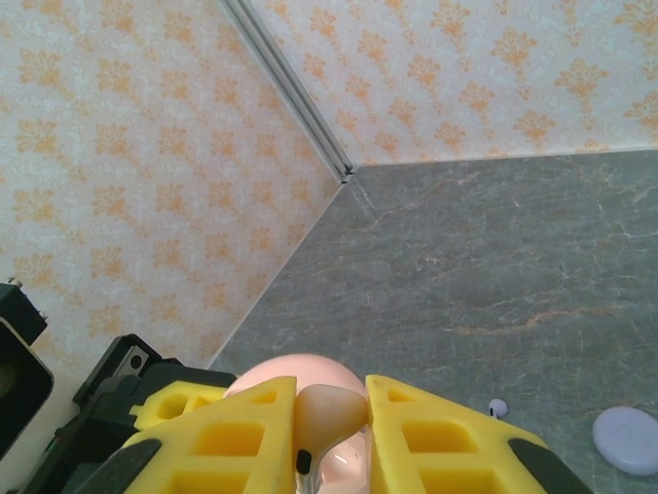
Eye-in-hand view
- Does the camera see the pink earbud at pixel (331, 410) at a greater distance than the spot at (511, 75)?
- No.
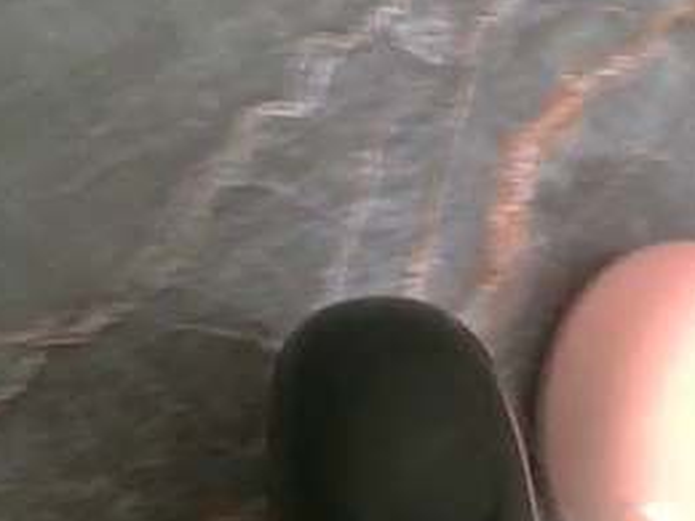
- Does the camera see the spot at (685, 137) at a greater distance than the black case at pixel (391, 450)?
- Yes.
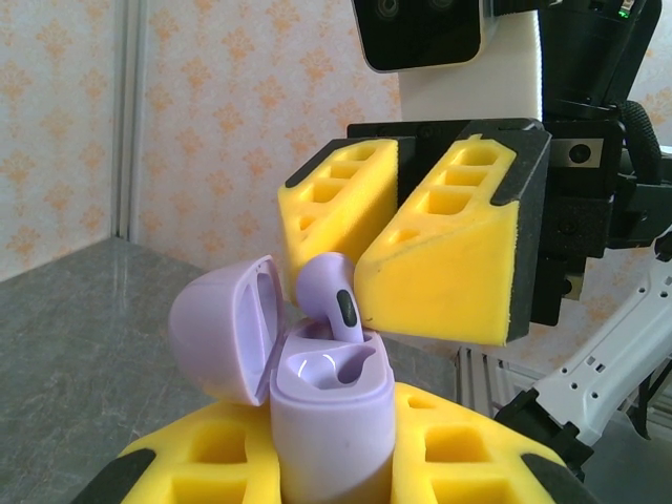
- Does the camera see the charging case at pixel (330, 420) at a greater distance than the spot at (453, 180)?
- No.
